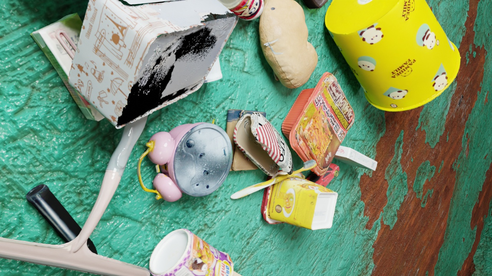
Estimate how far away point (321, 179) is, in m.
0.826
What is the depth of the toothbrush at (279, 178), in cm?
69.4
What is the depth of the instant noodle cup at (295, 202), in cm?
73.1
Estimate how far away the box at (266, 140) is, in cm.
64.6
